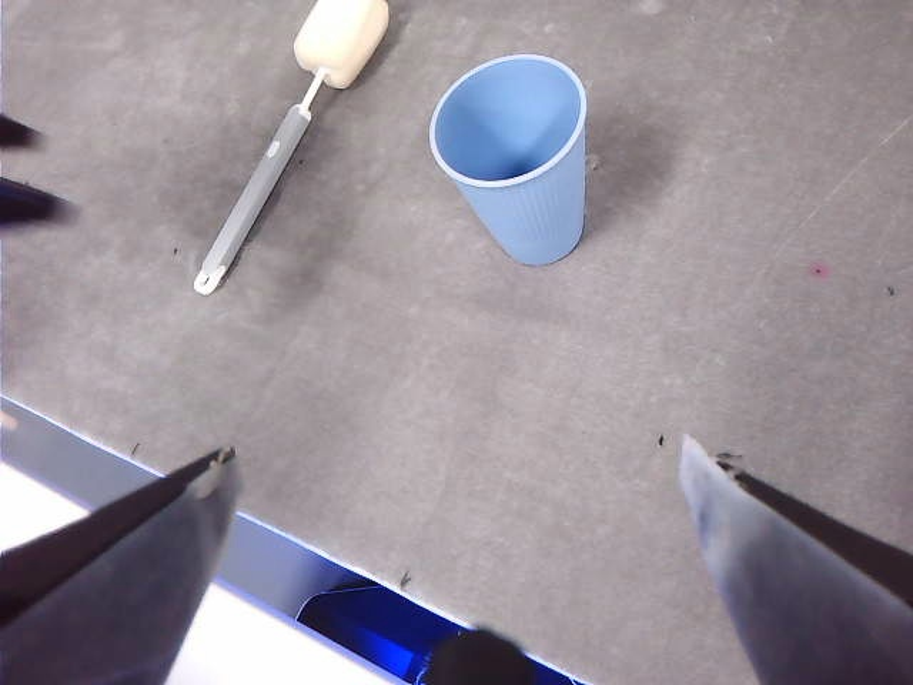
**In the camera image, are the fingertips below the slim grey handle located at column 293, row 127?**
Yes

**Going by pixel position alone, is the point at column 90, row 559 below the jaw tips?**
Yes

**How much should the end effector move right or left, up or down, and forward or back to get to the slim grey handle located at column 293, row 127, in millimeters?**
134mm to the left, then 45mm up, then 409mm forward

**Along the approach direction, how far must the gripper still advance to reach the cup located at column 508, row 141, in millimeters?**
Around 292mm

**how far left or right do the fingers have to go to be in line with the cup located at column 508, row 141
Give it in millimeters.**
25mm to the right

